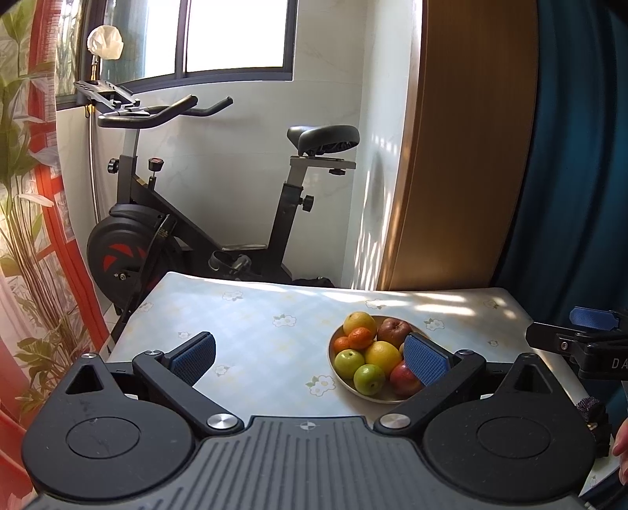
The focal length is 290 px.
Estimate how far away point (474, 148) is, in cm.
52.0
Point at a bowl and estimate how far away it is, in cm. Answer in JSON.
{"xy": [387, 395], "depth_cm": 40.1}
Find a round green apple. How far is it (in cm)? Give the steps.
Location: (349, 360)
Opposite edges: (337, 374), (357, 351)
Size in the image = √((357 − 337)² + (374 − 351)²) = 30 px
Real size ≈ 4.6 cm
Depth = focal length × real size / size in the image = 290 × 4.6 / 30 = 44.5 cm
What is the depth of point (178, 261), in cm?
98.7
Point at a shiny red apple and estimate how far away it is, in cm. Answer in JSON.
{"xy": [404, 381], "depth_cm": 37.5}
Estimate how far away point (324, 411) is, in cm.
39.1
